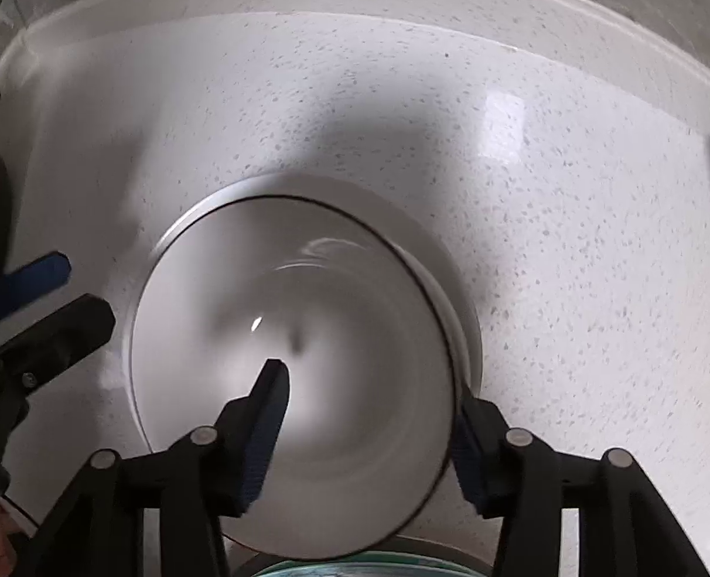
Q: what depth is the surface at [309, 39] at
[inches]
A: 9.0 inches
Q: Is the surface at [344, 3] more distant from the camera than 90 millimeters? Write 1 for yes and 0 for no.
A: 1
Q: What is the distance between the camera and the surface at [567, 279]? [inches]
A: 7.3 inches
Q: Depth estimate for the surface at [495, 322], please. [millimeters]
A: 187 millimeters
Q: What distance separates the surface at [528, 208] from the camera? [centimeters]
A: 19.3 centimeters
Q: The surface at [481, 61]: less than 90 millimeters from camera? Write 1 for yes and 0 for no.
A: 0
